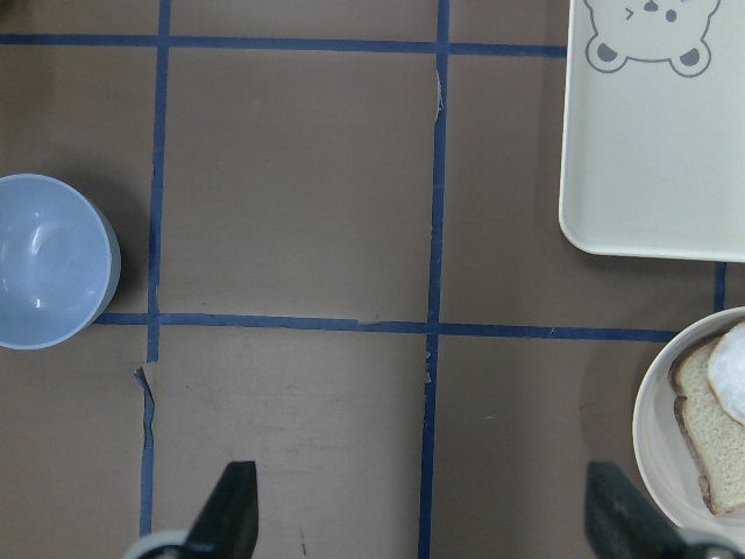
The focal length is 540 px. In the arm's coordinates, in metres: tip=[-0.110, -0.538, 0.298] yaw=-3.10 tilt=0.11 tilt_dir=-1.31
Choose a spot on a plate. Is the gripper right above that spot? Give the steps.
Plate: pixel (666, 462)
Going straight down, the gripper lands at: (399, 349)
Offset right in the picture ≈ 0.223 m
Offset up in the picture ≈ -0.096 m
Picture right, in the arm's axes = (cos(yaw), sin(yaw)) = (cos(-3.10), sin(-3.10)) = (-0.999, -0.042)
Picture up, in the arm's axes = (-sin(yaw), cos(yaw)) = (0.042, -0.999)
Move = offset right * picture right + offset up * picture up = 0.223 * (-0.999, -0.042) + (-0.096) * (0.042, -0.999) = (-0.227, 0.087) m
New position = tip + move = (-0.110, -0.538) + (-0.227, 0.087) = (-0.337, -0.451) m
Length of the move = sqrt((-0.227)^2 + 0.087^2) = 0.243 m
Lined up (within 0.02 m)? 0.243 >= 0.02, so no
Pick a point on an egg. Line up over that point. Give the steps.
Egg: pixel (725, 373)
Going straight down, the gripper lands at: (399, 349)
Offset right in the picture ≈ 0.263 m
Offset up in the picture ≈ -0.019 m
Picture right, in the arm's axes = (cos(yaw), sin(yaw)) = (cos(-3.10), sin(-3.10)) = (-0.999, -0.042)
Picture up, in the arm's axes = (-sin(yaw), cos(yaw)) = (0.042, -0.999)
Move = offset right * picture right + offset up * picture up = 0.263 * (-0.999, -0.042) + (-0.019) * (0.042, -0.999) = (-0.264, 0.008) m
New position = tip + move = (-0.110, -0.538) + (-0.264, 0.008) = (-0.374, -0.530) m
Length of the move = sqrt((-0.264)^2 + 0.008^2) = 0.264 m
Lined up already (within 0.02 m)? 0.264 >= 0.02, so no
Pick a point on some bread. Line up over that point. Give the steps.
Bread: pixel (715, 437)
Going straight down, the gripper lands at: (399, 349)
Offset right in the picture ≈ 0.258 m
Offset up in the picture ≈ -0.072 m
Picture right, in the arm's axes = (cos(yaw), sin(yaw)) = (cos(-3.10), sin(-3.10)) = (-0.999, -0.042)
Picture up, in the arm's axes = (-sin(yaw), cos(yaw)) = (0.042, -0.999)
Move = offset right * picture right + offset up * picture up = 0.258 * (-0.999, -0.042) + (-0.072) * (0.042, -0.999) = (-0.261, 0.061) m
New position = tip + move = (-0.110, -0.538) + (-0.261, 0.061) = (-0.371, -0.477) m
Length of the move = sqrt((-0.261)^2 + 0.061^2) = 0.268 m
Lined up already (within 0.02 m)? 0.268 >= 0.02, so no
